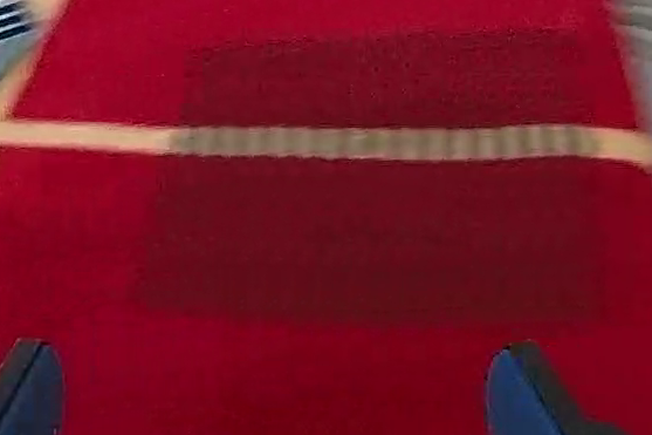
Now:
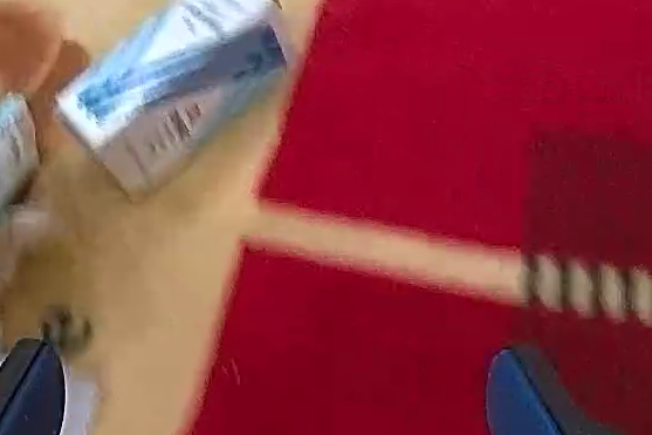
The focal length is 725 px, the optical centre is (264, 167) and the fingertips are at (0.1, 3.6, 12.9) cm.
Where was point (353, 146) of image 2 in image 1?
[76, 76]
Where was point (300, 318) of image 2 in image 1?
[29, 186]
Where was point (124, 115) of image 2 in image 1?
out of view
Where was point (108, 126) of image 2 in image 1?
out of view
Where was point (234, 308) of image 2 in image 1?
out of view
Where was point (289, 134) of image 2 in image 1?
[35, 75]
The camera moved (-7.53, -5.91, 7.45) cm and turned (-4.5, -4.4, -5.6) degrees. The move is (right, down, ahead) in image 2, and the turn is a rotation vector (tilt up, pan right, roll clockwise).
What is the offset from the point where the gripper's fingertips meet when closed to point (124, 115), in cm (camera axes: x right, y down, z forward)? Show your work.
Same point in image 1: out of view, so can't triangulate
Depth ≈ 20.3 cm
Right of the camera = (x − centre x) × depth / focal length = (124 − 264) × 20.3 / 725 = -3.9 cm
Down from the camera = (y − centre y) × depth / focal length = (115 − 167) × 20.3 / 725 = -1.5 cm
Offset = (right, down, depth) − fingertips = (-3.9, -1.5, 20.3) − (0.1, 3.6, 12.9) = (-4.0, -5.1, 7.4) cm
If I closed now, would that point be between the fingertips? no
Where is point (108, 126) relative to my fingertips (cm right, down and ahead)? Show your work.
Same point in image 1: out of view, so can't triangulate
Depth ≈ 20.2 cm
Right of the camera = (x − centre x) × depth / focal length = (108 − 264) × 20.2 / 725 = -4.3 cm
Down from the camera = (y − centre y) × depth / focal length = (126 − 167) × 20.2 / 725 = -1.1 cm
Offset = (right, down, depth) − fingertips = (-4.3, -1.1, 20.2) − (0.1, 3.6, 12.9) = (-4.4, -4.7, 7.3) cm
If I closed now, would that point be between the fingertips? no
